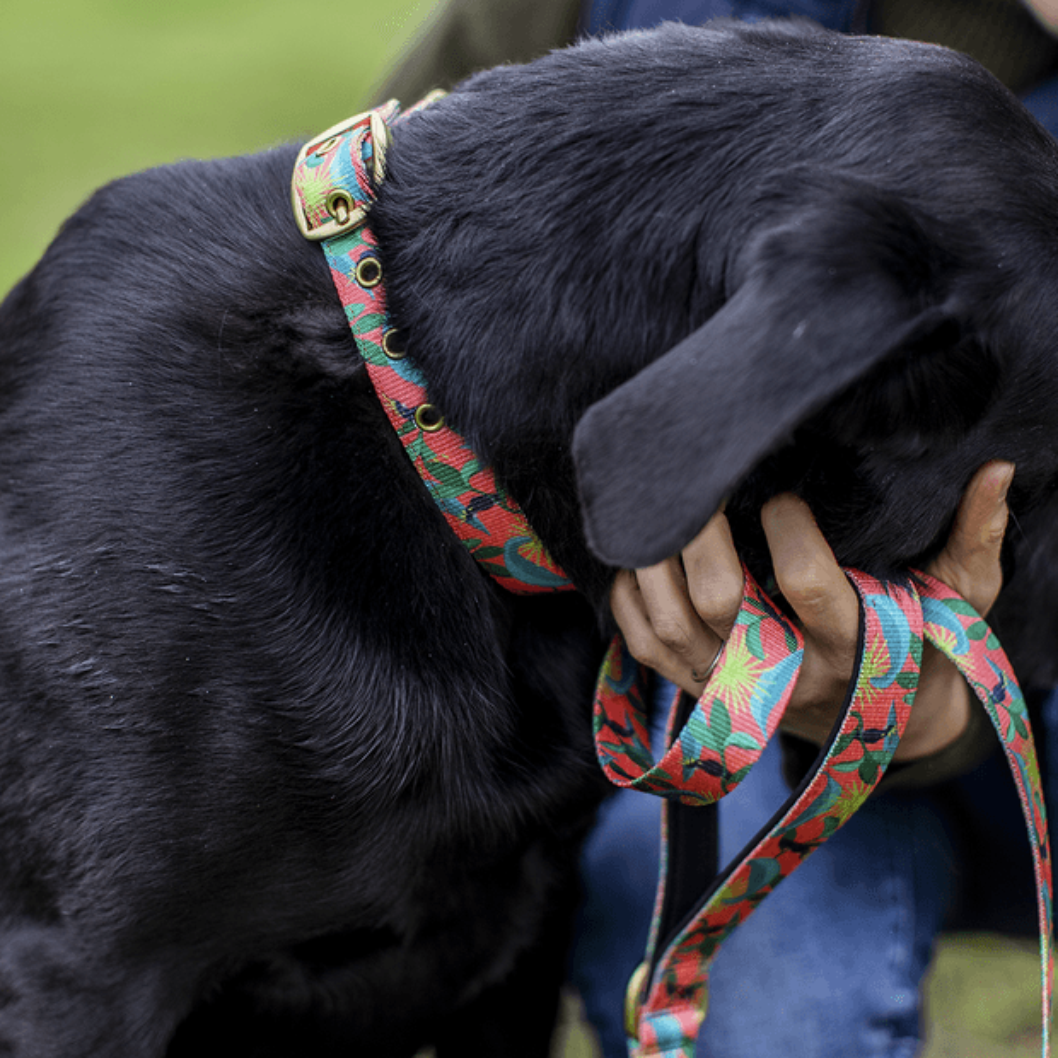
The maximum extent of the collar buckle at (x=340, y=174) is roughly 5.2 cm.
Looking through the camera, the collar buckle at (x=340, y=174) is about 58.4 cm away.
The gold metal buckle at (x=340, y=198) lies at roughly 58.4 cm from the camera.
